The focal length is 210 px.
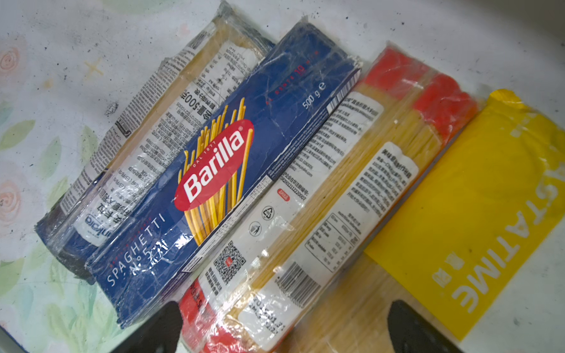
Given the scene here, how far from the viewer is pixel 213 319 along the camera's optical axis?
15.1cm

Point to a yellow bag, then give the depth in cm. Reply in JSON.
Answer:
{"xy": [481, 214], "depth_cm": 13.7}

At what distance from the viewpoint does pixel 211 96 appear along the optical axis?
0.195m

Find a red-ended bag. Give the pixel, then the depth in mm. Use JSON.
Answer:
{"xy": [342, 187], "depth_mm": 155}

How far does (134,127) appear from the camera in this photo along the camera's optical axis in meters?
0.197

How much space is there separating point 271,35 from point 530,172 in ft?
0.776

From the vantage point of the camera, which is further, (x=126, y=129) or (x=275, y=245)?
(x=126, y=129)

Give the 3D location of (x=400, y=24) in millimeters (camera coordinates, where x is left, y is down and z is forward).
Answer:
(-110, -132, 206)

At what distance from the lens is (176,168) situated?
0.179m

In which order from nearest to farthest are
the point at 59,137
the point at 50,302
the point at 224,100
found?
the point at 224,100
the point at 50,302
the point at 59,137

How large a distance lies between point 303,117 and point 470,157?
0.121 m

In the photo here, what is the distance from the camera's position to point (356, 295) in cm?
14.4

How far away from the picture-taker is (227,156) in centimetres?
16.4

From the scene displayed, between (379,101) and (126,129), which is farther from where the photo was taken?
(126,129)

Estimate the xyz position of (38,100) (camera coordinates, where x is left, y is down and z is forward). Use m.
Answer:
(0.296, -0.086, 0.270)

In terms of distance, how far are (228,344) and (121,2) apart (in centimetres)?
37.0

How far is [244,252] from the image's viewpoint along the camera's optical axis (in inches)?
6.32

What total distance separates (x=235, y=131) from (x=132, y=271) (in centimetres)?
12.8

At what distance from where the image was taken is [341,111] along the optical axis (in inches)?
6.86
